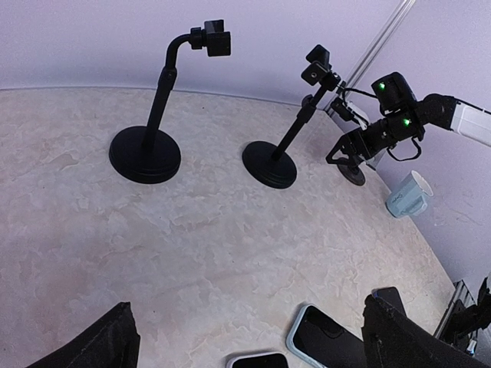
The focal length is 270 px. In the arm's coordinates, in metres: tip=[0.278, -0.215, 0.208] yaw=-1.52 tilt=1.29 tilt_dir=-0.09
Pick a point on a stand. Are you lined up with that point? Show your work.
Stand: at (143, 153)
Spot straight below the gripper: (162, 366)
Error right in the picture ≈ -0.081 m
Error up in the picture ≈ 0.271 m
Picture right, in the arm's axes = (cos(yaw), sin(yaw)) = (cos(-1.52), sin(-1.52)) = (0.051, -0.999)
Picture up, in the arm's axes = (-sin(yaw), cos(yaw)) = (0.999, 0.051)
Move = error right × picture right + error up × picture up = -0.081 × (0.051, -0.999) + 0.271 × (0.999, 0.051) = (0.267, 0.095) m
New position = tip + move = (0.278, -0.215) + (0.267, 0.095) = (0.545, -0.120) m
Distance to move = √(0.267² + 0.095²) = 0.283 m
Lined up (within 0.02 m)? 0.283 ≥ 0.02, so no
